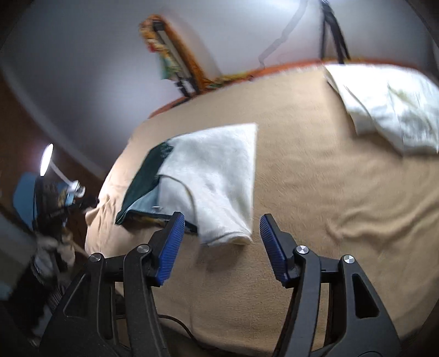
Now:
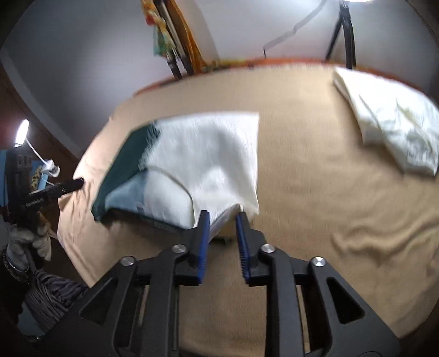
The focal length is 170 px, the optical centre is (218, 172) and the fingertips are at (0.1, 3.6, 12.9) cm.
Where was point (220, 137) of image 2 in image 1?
[222, 147]
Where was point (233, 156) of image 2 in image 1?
[233, 162]
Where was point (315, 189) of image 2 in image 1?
[309, 183]
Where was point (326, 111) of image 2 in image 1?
[319, 108]
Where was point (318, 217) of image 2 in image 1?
[312, 208]
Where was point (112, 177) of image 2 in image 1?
[134, 191]
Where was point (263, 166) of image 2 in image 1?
[261, 168]
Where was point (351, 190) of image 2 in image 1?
[345, 181]
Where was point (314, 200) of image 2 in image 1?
[308, 194]
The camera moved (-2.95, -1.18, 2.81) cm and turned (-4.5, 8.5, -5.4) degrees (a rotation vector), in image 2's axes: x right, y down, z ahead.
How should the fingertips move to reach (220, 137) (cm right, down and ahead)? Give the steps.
Match in image 1: (222, 147)
Lens distortion: small
With the camera's turn undone = (222, 147) rotated by (4.5, -8.5, 5.4) degrees = (200, 132)
Parallax in x = 200 - 220 = -20 px
Pixels from centre = 200 - 218 = -18 px
Depth = (focal length * move right - pixels from centre * move ahead) / parallax = (170 * (-2.95) - (-18) * 2.81) / (-20) = (-501.5 - (-50.58)) / (-20) = -450.92 / (-20) = 22.5 cm
Right of the camera = (x - centre x) * depth / focal length = (220 - 218) * 22.5 / 170 = 0.3 cm
Down from the camera = (y - centre y) * depth / focal length = (137 - 172) * 22.5 / 170 = -4.6 cm
Offset = (right, down, depth) - fingertips = (0.3, -4.6, 22.5) - (0.1, 3.6, 12.9) = (0.2, -8.2, 9.6) cm
Between the fingers? no
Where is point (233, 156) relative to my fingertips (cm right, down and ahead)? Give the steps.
Match in image 1: (233, 162)
Lens distortion: small
With the camera's turn undone = (233, 162) rotated by (4.5, -8.5, 5.4) degrees = (209, 149)
Parallax in x = 209 - 233 = -24 px
Pixels from centre = 209 - 218 = -9 px
Depth = (focal length * move right - pixels from centre * move ahead) / parallax = (170 * (-2.95) - (-9) * 2.81) / (-24) = (-501.5 - (-25.29)) / (-24) = -476.21 / (-24) = 19.8 cm
Right of the camera = (x - centre x) * depth / focal length = (233 - 218) * 19.8 / 170 = 1.7 cm
Down from the camera = (y - centre y) * depth / focal length = (156 - 172) * 19.8 / 170 = -1.9 cm
Offset = (right, down, depth) - fingertips = (1.7, -1.9, 19.8) - (0.1, 3.6, 12.9) = (1.6, -5.5, 6.9) cm
Between the fingers? no
